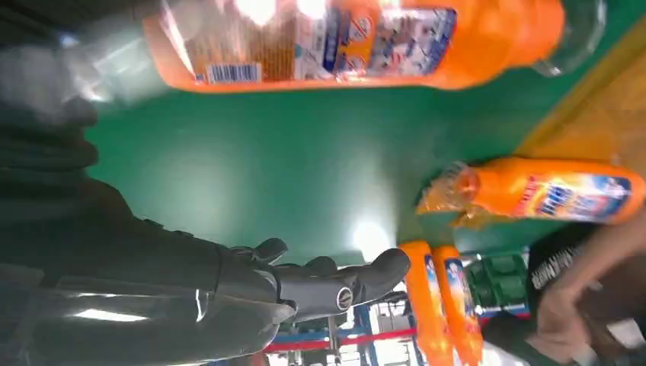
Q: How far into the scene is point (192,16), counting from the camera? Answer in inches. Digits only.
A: 6.4
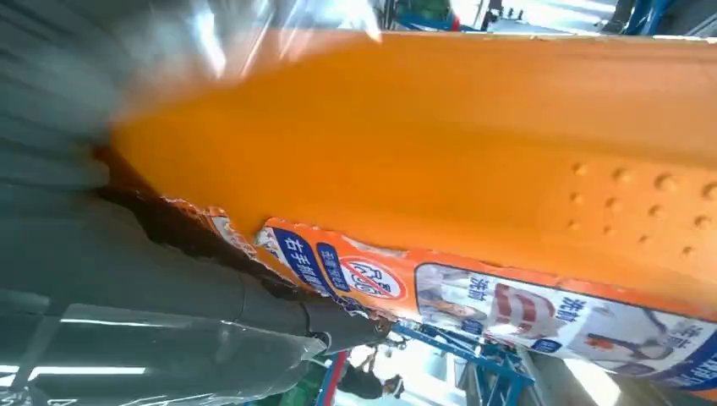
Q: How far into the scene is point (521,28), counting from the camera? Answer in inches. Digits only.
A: 204.5
